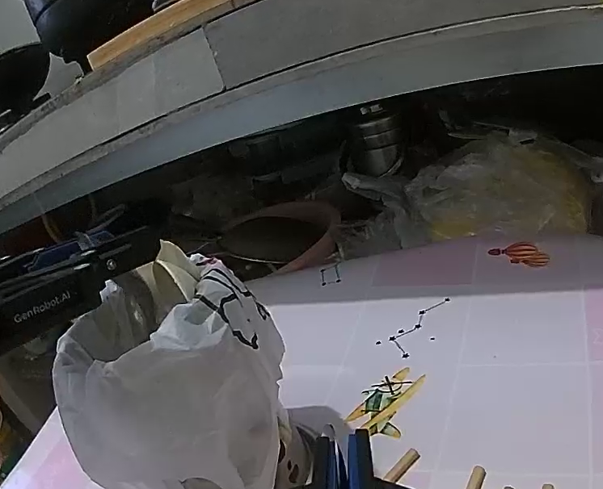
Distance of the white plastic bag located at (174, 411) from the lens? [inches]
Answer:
8.5 inches.
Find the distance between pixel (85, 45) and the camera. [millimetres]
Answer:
625 millimetres.
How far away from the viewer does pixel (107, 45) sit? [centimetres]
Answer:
40.2 centimetres.
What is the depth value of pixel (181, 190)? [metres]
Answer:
0.984 metres.
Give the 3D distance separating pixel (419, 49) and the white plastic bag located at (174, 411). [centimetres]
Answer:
29.5 centimetres.
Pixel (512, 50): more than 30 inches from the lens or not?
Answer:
No.
